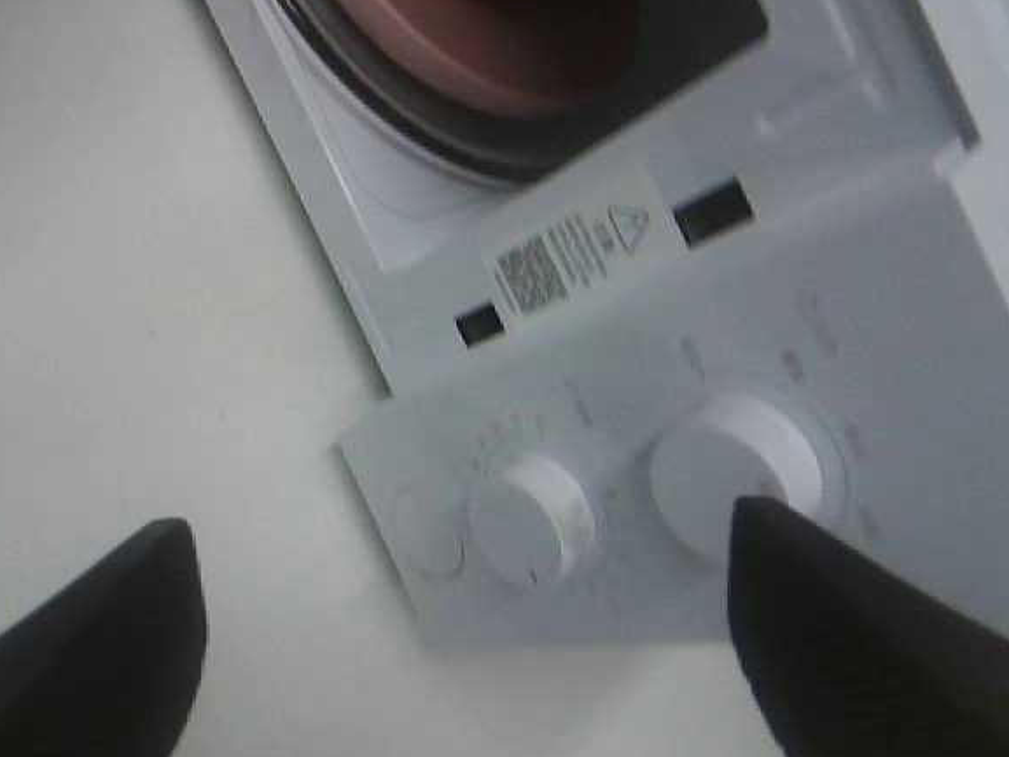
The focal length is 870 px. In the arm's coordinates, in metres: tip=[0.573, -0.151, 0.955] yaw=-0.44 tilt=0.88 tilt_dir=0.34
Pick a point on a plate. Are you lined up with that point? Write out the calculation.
Plate: pixel (471, 25)
Where the gripper would land if it went straight down: (7, 545)
Offset right in the picture ≈ 0.150 m
Offset up in the picture ≈ 0.215 m
Picture right, in the arm's axes = (cos(yaw), sin(yaw)) = (cos(-0.44), sin(-0.44)) = (0.905, -0.426)
Picture up, in the arm's axes = (-sin(yaw), cos(yaw)) = (0.426, 0.905)
Move = offset right · picture right + offset up · picture up = 0.150 · (0.905, -0.426) + 0.215 · (0.426, 0.905) = (0.227, 0.131) m
New position = tip + move = (0.573, -0.151) + (0.227, 0.131) = (0.800, -0.020) m
Length of the move = √(0.227² + 0.131²) = 0.262 m
Lined up (within 0.02 m)? 0.262 ≥ 0.02, so no
